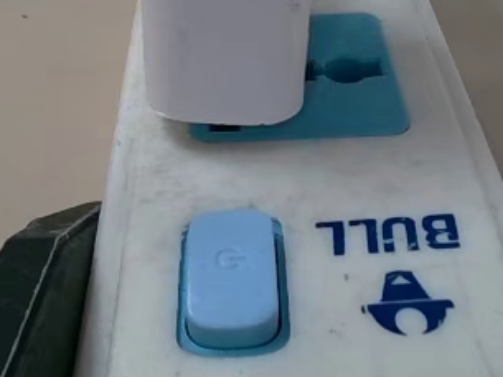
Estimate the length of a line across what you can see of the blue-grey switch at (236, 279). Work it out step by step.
Actual size ~ 1.1 cm
Edge pixels: (182, 282), (278, 277)
Apparent size = sqrt((278 - 182)**2 + (282 - 277)**2) = 96 px
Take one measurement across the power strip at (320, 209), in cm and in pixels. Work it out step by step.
Actual size ~ 5.6 cm
Edge pixels: (88, 304), (485, 143)
Apparent size = sqrt((485 - 88)**2 + (304 - 143)**2) = 428 px
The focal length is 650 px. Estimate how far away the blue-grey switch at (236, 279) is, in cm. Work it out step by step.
Distance from the camera = focal length * actual size / apparent size = 650 * 1.1 / 96 = 7.4 cm
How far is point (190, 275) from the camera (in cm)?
7.4
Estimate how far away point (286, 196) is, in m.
0.084
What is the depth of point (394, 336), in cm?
7.0
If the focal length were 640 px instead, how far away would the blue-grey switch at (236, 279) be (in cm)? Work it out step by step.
Distance from the camera = focal length * actual size / apparent size = 640 * 1.1 / 96 = 7.3 cm
